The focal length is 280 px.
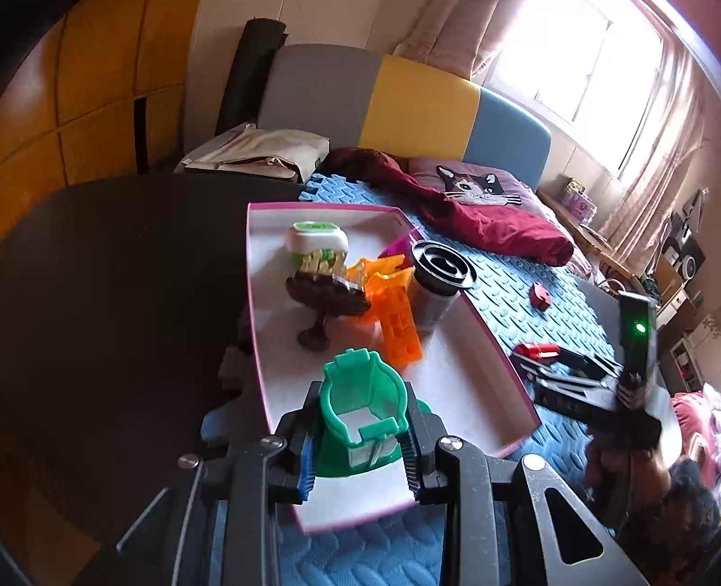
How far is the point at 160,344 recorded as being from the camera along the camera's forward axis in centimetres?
18.3

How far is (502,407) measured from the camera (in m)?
0.20

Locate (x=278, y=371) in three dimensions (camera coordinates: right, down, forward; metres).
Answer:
(-0.058, 0.054, 0.184)

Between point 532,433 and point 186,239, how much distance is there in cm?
39.8

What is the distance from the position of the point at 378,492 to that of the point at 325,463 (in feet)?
0.26

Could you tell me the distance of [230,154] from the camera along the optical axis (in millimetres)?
548

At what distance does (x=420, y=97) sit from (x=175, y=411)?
1055 mm

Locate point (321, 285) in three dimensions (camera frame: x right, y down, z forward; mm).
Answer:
(-25, -5, 180)

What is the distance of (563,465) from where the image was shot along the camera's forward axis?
173 millimetres

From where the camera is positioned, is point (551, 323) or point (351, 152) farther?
point (351, 152)

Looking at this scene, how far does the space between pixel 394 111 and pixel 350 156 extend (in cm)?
35.2

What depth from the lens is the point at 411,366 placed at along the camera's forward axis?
0.706ft

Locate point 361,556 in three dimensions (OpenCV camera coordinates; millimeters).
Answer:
(1, 152, 108)

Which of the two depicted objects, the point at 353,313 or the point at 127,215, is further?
the point at 127,215

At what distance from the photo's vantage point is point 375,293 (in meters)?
0.21

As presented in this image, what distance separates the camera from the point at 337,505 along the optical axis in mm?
129

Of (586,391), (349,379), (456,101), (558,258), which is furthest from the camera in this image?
(456,101)

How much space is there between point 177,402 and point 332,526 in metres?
0.13

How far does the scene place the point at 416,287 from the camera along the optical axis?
220mm

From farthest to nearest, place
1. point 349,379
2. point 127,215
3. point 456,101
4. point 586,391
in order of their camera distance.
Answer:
point 456,101 → point 127,215 → point 586,391 → point 349,379

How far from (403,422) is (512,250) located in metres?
0.42

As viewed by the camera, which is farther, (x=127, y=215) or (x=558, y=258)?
(x=558, y=258)

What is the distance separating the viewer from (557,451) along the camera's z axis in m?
0.18
